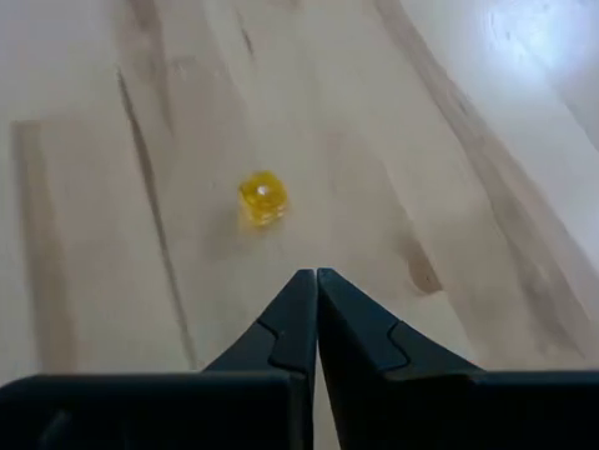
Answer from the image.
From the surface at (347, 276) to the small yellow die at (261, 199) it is 4 centimeters.
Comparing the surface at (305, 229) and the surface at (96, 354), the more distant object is the surface at (305, 229).
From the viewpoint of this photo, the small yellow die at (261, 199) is 13 centimeters away.
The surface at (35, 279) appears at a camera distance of 13 centimeters.
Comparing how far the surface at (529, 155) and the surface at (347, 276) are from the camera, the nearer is the surface at (347, 276).
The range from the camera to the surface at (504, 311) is 14 centimeters.
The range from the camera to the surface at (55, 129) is 15 centimeters.
